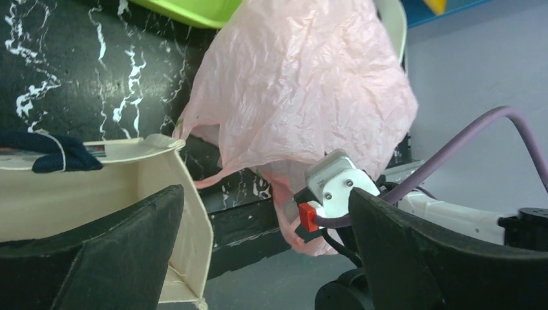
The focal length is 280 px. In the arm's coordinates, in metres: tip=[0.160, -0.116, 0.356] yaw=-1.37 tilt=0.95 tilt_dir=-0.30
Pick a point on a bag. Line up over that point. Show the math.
Bag: pixel (304, 84)
Where the gripper would land: (144, 155)
Error right in the picture ≈ 0.163 m
Error up in the picture ≈ 0.095 m
Picture right, in the arm's axes = (cos(yaw), sin(yaw)) = (cos(-1.37), sin(-1.37)) = (0.199, -0.980)
Picture up, in the arm's axes = (-sin(yaw), cos(yaw)) = (0.980, 0.199)
Move = error right * picture right + error up * picture up = 0.163 * (0.199, -0.980) + 0.095 * (0.980, 0.199) = (0.126, -0.141) m
Goal = tip + move = (0.160, -0.116) + (0.126, -0.141) = (0.286, -0.257) m
Distance to move = sqrt(0.126^2 + (-0.141)^2) = 0.189 m
Already lined up (within 0.02 m)? 0.189 >= 0.02, so no
